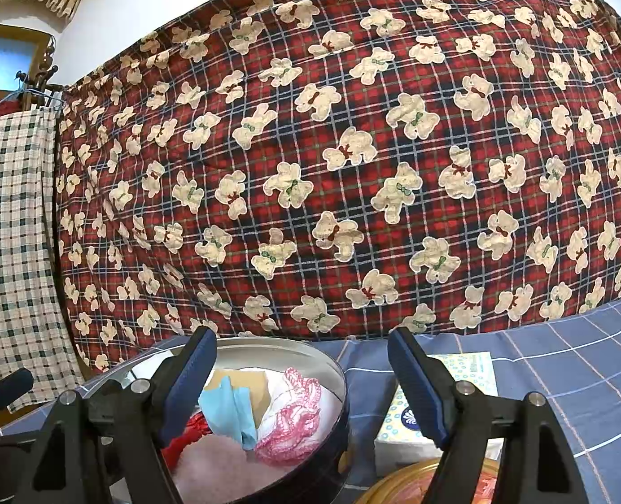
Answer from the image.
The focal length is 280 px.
Prompt: Range to the spot at x=335, y=117?
Response: 36.6 cm

Prompt: Tell me the distance from the viewpoint to the spot at x=329, y=244.
Response: 40.2 cm

Prompt: What's the range from the camera to the spot at x=353, y=157?
Response: 36.9 cm

Prompt: What's the range from the camera to the spot at x=337, y=321?
Response: 42.8 cm

Prompt: In this picture, how far from the camera is the spot at x=512, y=247?
Response: 34.0 cm

Prompt: please estimate depth for the spot at x=250, y=229
Response: 42.8 cm

Prompt: Find the depth of the spot at x=319, y=308.
Response: 42.8 cm

